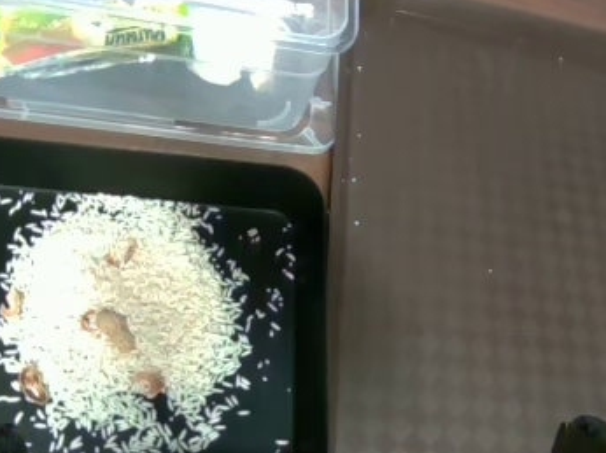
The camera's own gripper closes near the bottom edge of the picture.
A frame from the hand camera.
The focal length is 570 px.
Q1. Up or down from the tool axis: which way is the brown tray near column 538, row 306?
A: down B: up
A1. A

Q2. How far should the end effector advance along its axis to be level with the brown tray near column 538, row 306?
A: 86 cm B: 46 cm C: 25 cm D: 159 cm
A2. C

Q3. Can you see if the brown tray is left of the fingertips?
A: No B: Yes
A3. A

